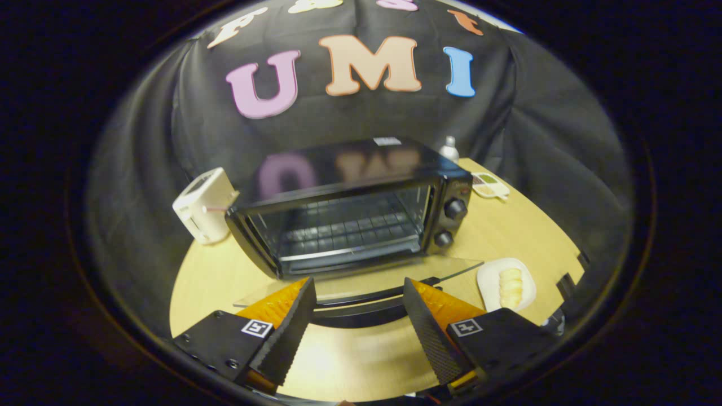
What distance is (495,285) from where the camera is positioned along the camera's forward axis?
0.26m

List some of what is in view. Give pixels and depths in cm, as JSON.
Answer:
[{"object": "small white plate", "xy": [489, 282], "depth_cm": 26.5}, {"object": "small tray", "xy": [489, 186], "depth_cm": 54.3}]

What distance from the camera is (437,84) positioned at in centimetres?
51.6

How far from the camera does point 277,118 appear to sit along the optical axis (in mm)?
549

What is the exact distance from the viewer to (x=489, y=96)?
1.764 feet

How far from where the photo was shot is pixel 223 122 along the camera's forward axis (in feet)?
1.63

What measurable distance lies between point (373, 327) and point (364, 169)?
0.27 meters

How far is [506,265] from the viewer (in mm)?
284

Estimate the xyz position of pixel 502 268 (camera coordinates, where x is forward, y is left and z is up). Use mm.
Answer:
(282, -280, -136)

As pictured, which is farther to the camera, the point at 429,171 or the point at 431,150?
the point at 431,150

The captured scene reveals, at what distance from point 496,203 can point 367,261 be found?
463 mm

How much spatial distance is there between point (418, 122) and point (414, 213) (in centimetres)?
52.9

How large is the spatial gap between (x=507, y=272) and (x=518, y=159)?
0.83 m

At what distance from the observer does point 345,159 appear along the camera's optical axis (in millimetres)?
276

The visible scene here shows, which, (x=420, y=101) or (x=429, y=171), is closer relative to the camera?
(x=429, y=171)

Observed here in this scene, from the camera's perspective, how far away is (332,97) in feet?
1.73

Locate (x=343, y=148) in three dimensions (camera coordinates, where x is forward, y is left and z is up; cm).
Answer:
(32.4, 4.1, 13.2)

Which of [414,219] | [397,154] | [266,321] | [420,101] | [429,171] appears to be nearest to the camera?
[266,321]
